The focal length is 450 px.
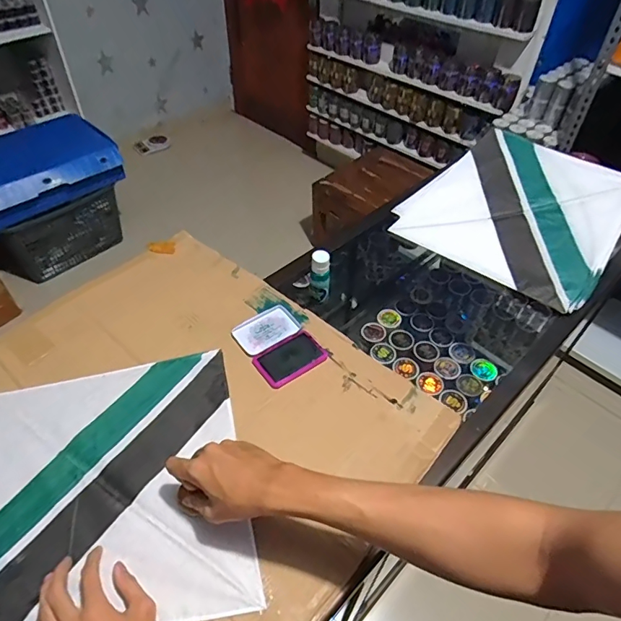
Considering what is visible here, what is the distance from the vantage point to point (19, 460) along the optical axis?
580 mm

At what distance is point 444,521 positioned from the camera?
0.380 metres

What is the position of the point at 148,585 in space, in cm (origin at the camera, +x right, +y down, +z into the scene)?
(-17.6, 30.0, 49.1)

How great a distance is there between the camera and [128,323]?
0.742 metres

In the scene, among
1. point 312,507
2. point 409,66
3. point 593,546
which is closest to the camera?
point 593,546

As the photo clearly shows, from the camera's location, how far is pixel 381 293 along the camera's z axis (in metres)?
1.586

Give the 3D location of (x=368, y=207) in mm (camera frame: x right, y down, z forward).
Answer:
(250, -443, 1942)

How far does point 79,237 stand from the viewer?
208.2 cm

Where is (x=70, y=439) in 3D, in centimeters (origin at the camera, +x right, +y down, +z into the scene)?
(-32.4, 17.4, 60.8)

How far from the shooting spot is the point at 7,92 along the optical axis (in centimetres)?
229.3

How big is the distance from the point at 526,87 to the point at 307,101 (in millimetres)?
1201

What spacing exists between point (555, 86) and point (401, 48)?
737 millimetres

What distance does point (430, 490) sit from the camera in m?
0.405

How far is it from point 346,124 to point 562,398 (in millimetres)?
1650

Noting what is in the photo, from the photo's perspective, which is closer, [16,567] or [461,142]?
[16,567]

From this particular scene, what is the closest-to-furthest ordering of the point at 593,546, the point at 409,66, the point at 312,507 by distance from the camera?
the point at 593,546
the point at 312,507
the point at 409,66

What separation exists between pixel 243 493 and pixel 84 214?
1.973 m

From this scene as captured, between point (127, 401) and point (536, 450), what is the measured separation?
2.226 m

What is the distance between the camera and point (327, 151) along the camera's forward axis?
2.755 m

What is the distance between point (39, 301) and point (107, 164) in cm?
68.3

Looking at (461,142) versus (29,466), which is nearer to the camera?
(29,466)

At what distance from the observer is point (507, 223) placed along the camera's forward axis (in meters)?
0.878

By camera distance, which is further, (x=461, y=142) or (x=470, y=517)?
(x=461, y=142)
